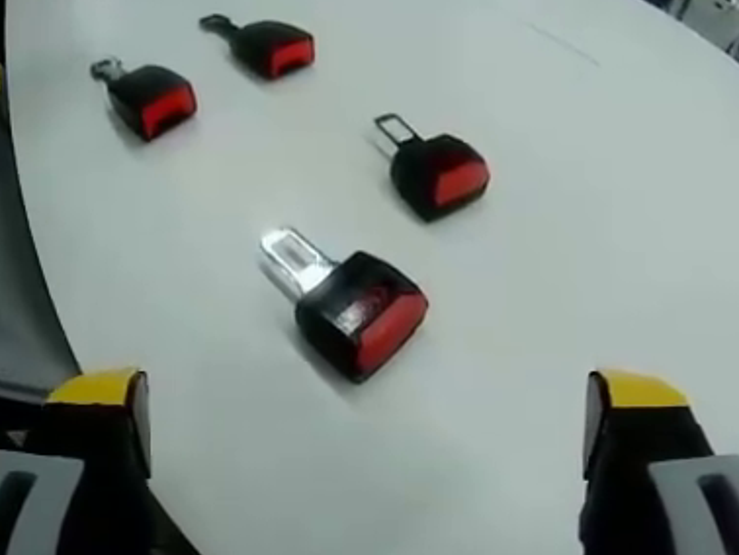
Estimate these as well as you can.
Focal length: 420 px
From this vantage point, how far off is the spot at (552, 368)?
0.213 meters.
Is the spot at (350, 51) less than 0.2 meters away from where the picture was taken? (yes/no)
No.
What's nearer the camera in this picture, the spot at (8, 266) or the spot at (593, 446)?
The spot at (593, 446).
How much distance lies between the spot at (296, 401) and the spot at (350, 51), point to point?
0.340 meters.
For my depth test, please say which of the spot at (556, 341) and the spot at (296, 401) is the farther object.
The spot at (556, 341).
